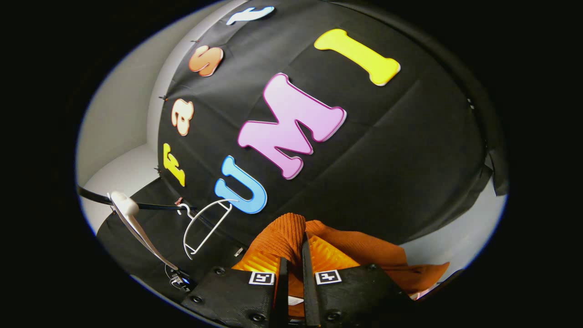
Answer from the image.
Input: Depth of the spot at pixel [385, 115] from the viewer?
Output: It's 36.7 centimeters away.
Input: Looking at this photo, what's the depth of the spot at pixel [181, 223]?
Output: I'd estimate 84.4 centimeters.
Input: If you measured from the camera, would the spot at pixel [340, 152] or the spot at pixel [244, 195] be closer?
Output: I'd say the spot at pixel [340, 152].
Input: is the camera less than 20 centimeters away from the spot at pixel [340, 261]
Return a boolean.
Output: true
Input: Could you tell me how far apart the spot at pixel [385, 115] and the spot at pixel [181, 223] really are?
Output: I'd say 146.8 centimeters.
Input: Estimate depth: the spot at pixel [296, 140].
Output: Around 48.2 centimeters.
